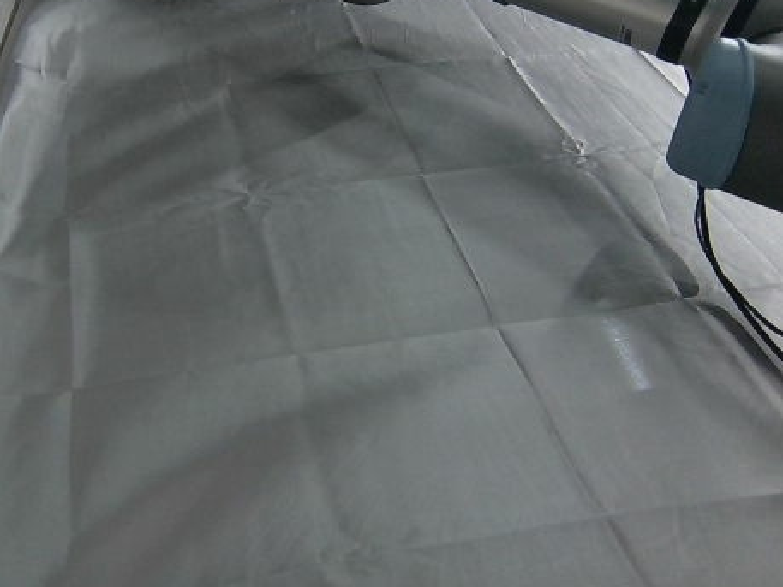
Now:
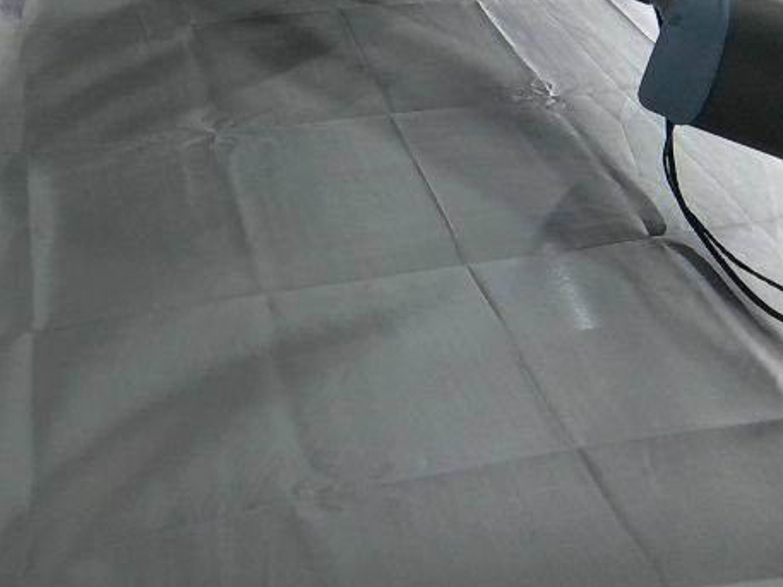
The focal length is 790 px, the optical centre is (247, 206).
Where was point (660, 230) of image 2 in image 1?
[693, 291]
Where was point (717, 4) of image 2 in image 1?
[742, 72]
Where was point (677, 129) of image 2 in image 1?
[708, 191]
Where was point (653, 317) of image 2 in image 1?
[685, 382]
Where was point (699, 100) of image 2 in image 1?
[727, 166]
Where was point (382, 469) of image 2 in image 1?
[410, 535]
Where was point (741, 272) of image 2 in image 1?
[774, 336]
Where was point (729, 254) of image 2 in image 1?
[761, 316]
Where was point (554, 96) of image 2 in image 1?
[585, 155]
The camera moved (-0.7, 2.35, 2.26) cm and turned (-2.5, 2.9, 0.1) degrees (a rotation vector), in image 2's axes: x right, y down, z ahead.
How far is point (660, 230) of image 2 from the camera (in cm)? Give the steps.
Match in image 1: (693, 291)
Lens distortion: small
Without the rotation = (693, 291) rotated by (2.5, -2.9, -0.1) degrees = (640, 254)
Disparity in y = 254 - 230 = 24 px
Pixels from centre = 254 - 206 = 48 px
Depth = (focal length × move down - pixels from centre × move ahead) / disparity = (790 × 2.35 - 48 × 2.26) / 24 = (1856.5 - 108.48) / 24 = 1748.02 / 24 = 72.8 cm
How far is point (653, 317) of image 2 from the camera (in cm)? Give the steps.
Match in image 1: (685, 382)
Lens distortion: small
Without the rotation = (685, 382) rotated by (2.5, -2.9, -0.1) degrees = (631, 341)
Disparity in y = 341 - 317 = 24 px
Pixels from centre = 341 - 206 = 135 px
Depth = (focal length × move down - pixels from centre × move ahead) / disparity = (790 × 2.35 - 135 × 2.26) / 24 = (1856.5 - 305.1) / 24 = 1551.4 / 24 = 64.6 cm
